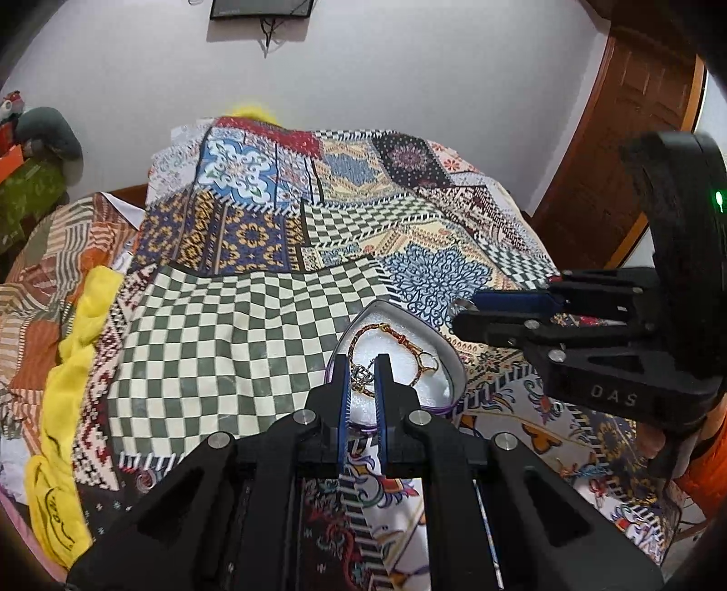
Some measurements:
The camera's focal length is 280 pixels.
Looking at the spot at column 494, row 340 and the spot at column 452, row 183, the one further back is the spot at column 452, row 183.
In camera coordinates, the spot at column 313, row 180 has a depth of 460 mm.
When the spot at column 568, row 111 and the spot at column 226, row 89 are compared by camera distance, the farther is the spot at column 568, row 111.
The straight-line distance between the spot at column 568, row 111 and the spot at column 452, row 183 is 1820 mm.
